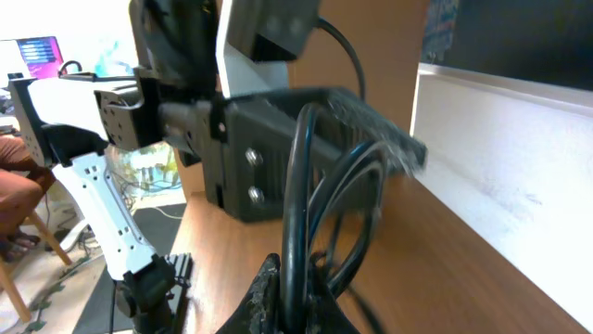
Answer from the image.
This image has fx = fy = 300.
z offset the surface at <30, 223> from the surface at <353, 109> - 1756 millimeters
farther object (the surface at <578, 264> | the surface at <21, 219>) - the surface at <21, 219>
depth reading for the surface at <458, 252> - 735 millimeters
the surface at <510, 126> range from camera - 669 millimeters
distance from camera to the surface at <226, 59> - 174 millimeters
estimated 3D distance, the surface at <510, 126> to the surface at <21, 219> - 2130 millimeters
